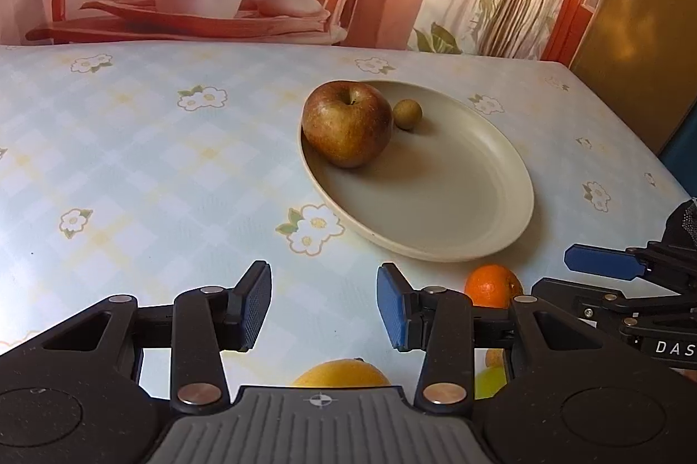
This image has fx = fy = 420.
Seen from the camera, does reaching the tangerine at pixel x=493, y=285 from its left put the hand between the brown-red apple and the tangerine at pixel x=493, y=285?
[A] no [B] yes
B

If the gripper ignored the item closer to the image's top edge, which of the tangerine at pixel x=493, y=285 or the brown-red apple would it pick?
[A] the brown-red apple [B] the tangerine
B

If the picture were gradually cropped from its left side, which of the brown-red apple or the tangerine at pixel x=493, y=285 would survive longer?
[A] the brown-red apple [B] the tangerine
B

In a Cartesian frame with y pointing up over the image, would subtracting the y of the tangerine at pixel x=493, y=285 from the y of the small brownish round fruit at pixel x=407, y=113 give a negative or positive number?
[A] negative [B] positive
B

If the tangerine at pixel x=493, y=285 and the small brownish round fruit at pixel x=407, y=113 were towed in a line straight toward the camera, would the small brownish round fruit at pixel x=407, y=113 be in front?
[A] no [B] yes
A

